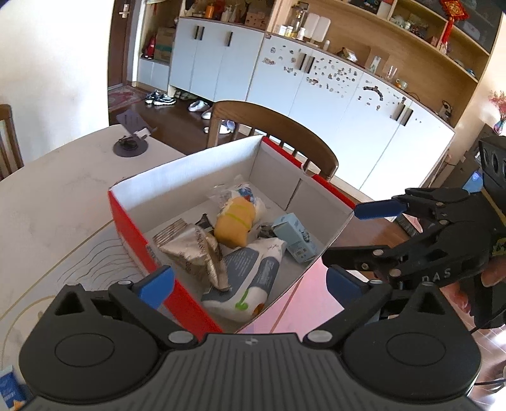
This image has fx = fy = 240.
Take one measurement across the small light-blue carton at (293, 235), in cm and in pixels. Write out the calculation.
Physical size ≈ 8.3 cm
Edges: (279, 217), (312, 259)
Size in pixels = sqrt((312 - 279)^2 + (259 - 217)^2) = 53 px
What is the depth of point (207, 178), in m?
0.366
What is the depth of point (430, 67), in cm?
119.7
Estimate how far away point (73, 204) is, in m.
0.322
